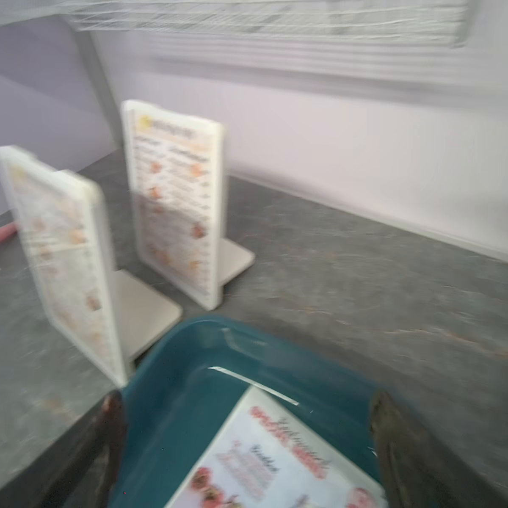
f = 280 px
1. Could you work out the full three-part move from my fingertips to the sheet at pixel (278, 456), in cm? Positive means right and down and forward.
(2.8, 18.9, 9.1)
